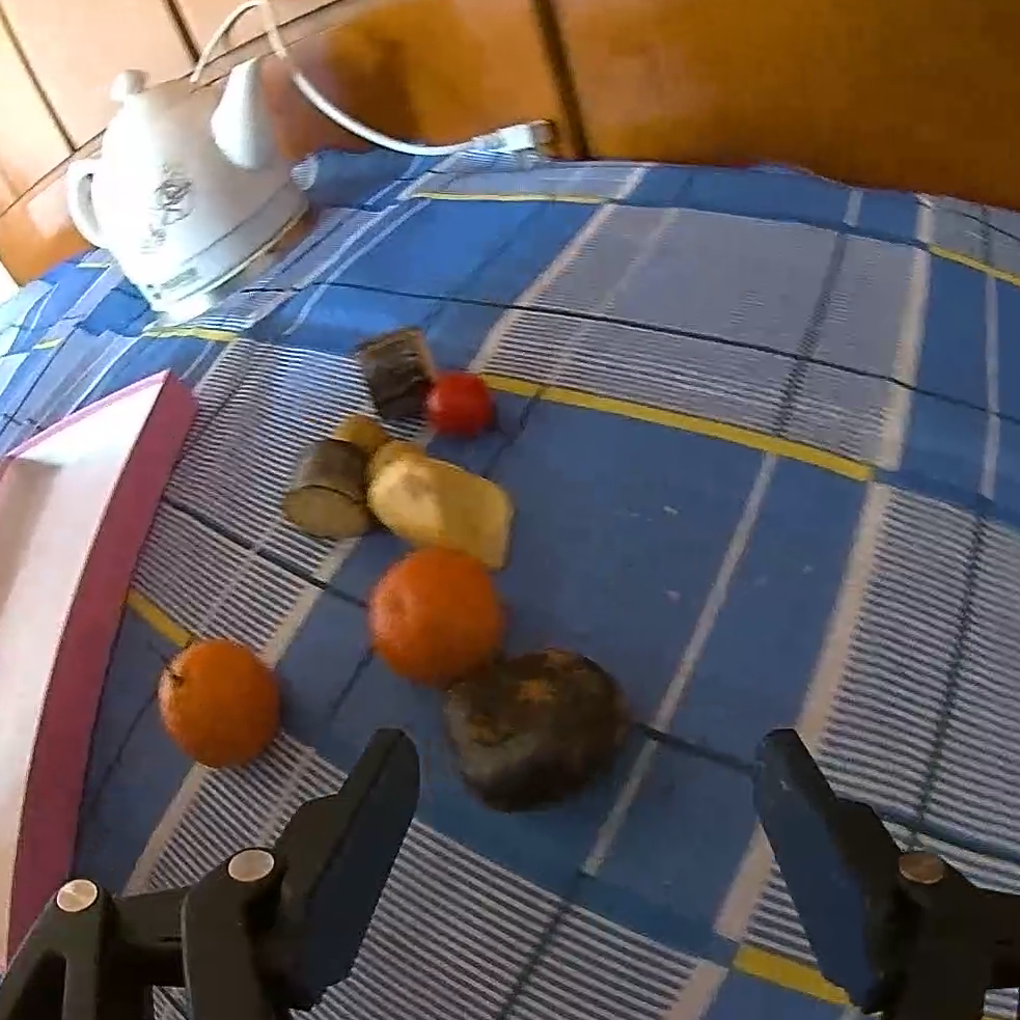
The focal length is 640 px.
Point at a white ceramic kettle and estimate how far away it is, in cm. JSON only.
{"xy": [191, 191], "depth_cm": 30.8}
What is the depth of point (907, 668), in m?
0.17
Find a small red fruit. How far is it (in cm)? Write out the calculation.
Location: (456, 406)
Opposite edges: (425, 404), (493, 404)
Span in pixels = 493 - 425 = 68 px
Real span ≈ 2.6 cm
Depth = focal length * real span / span in pixels = 640 * 2.6 / 68 = 24.5 cm
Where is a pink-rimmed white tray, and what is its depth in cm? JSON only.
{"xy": [47, 556], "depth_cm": 26.9}
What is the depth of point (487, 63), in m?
0.34
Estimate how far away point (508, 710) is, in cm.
15.8
